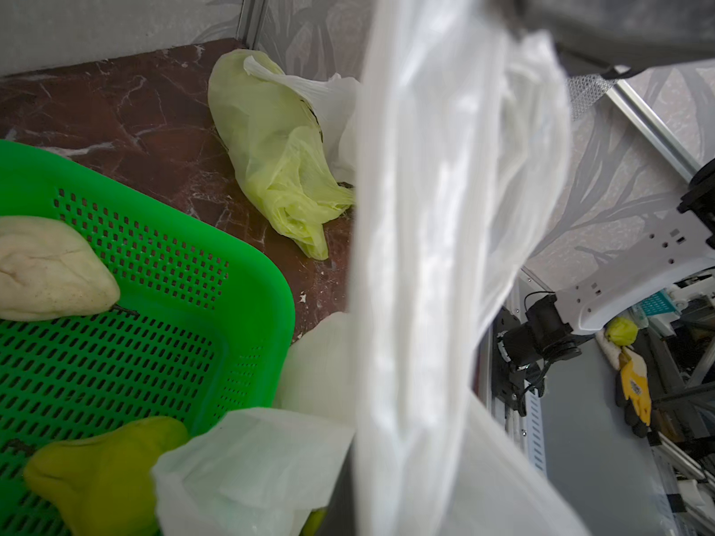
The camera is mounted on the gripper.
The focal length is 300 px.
Q: Check if the point at x=107, y=236 is closer to camera than the point at x=202, y=152. True or false?
A: true
Q: closer one? the point at x=641, y=414 / the point at x=334, y=511
A: the point at x=334, y=511
Q: The point at x=105, y=159 — depth?
A: about 14.6 inches
Q: how about the point at x=118, y=134, is it farther than 30 inches from the camera
True or false?
A: false
Q: Please report the distance between the lens and the point at x=295, y=214.
A: about 15.0 inches
